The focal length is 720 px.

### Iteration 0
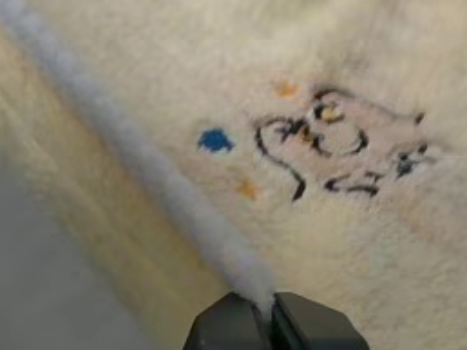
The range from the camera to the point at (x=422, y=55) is 19.6 cm.
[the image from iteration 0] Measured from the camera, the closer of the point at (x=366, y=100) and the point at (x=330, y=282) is the point at (x=330, y=282).
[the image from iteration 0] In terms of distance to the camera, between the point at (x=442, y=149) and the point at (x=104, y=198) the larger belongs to the point at (x=442, y=149).

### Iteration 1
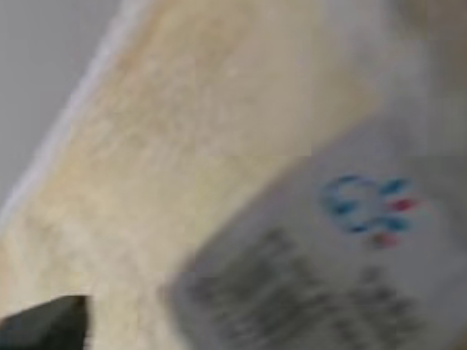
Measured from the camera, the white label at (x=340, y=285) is 8.5 cm away.
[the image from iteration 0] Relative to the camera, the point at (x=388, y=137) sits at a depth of 17.4 cm.
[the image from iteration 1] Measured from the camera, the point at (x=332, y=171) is 8.9 cm away.
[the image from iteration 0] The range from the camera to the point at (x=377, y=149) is 17.0 cm.
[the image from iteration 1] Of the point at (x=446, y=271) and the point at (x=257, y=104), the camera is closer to the point at (x=446, y=271).
